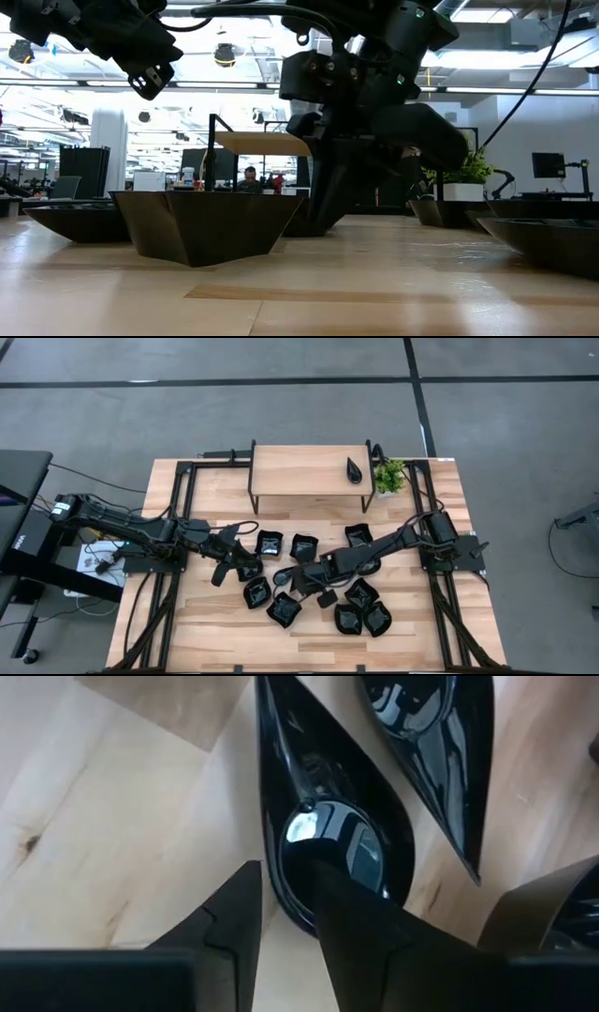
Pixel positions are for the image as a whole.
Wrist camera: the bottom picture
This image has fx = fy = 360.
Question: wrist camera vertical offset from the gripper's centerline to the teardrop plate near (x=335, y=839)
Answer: Nudge it 0.009 m up.

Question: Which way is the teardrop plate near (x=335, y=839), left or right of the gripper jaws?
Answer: right

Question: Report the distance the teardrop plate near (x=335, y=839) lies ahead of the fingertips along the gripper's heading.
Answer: 0.005 m forward.

